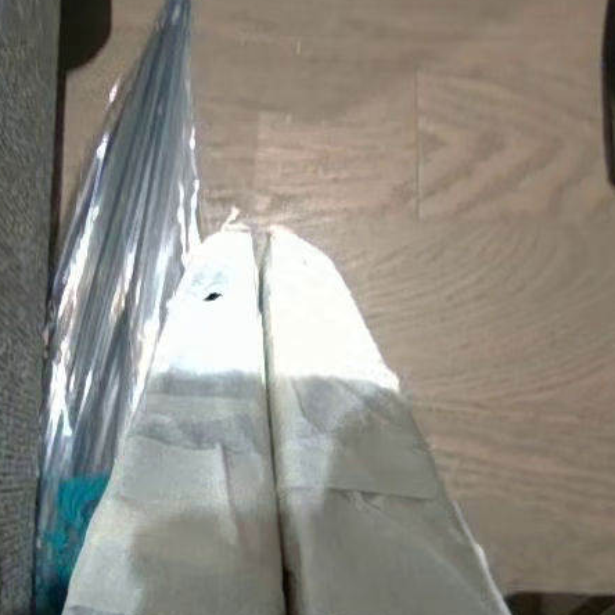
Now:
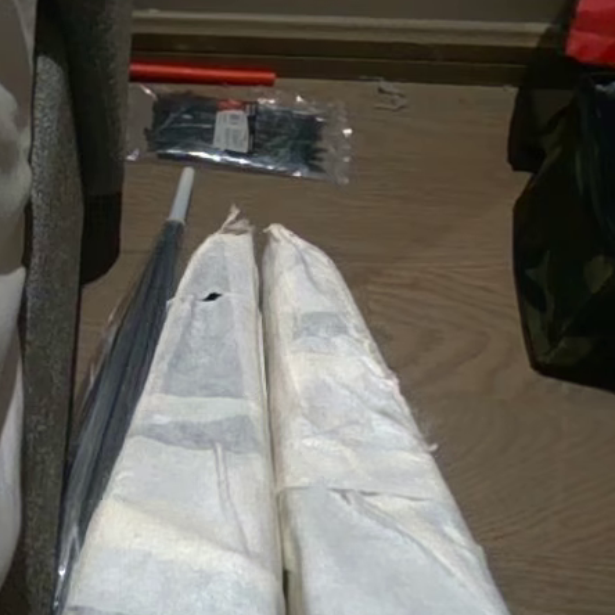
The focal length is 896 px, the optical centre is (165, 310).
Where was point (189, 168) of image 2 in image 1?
out of view
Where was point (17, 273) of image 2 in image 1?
out of view
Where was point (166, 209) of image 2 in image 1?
out of view
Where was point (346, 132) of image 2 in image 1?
out of view
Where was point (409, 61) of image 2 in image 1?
out of view
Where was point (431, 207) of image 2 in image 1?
out of view
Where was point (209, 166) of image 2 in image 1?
out of view
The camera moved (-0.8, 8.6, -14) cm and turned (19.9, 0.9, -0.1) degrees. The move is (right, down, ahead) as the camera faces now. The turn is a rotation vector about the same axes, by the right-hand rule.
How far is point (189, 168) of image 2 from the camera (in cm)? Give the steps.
Same point in image 1: out of view, so can't triangulate
Estimated depth ~ 90.1 cm
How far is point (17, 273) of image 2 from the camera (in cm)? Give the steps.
Same point in image 1: out of view, so can't triangulate
Estimated depth ~ 43.8 cm
